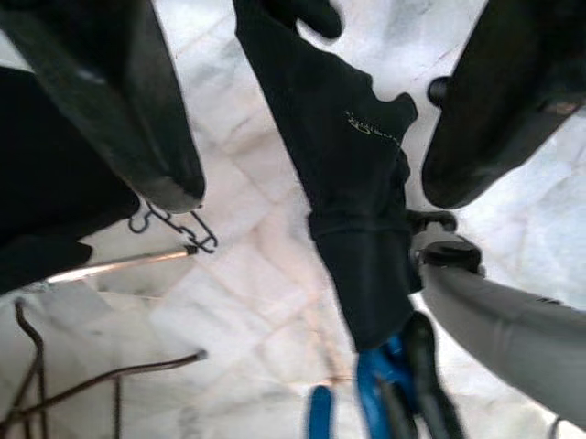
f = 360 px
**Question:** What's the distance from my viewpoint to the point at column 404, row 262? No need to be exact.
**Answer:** 21 cm

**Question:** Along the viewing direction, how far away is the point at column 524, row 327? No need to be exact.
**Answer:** 30 cm

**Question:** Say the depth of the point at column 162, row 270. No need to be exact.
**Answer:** 96 cm

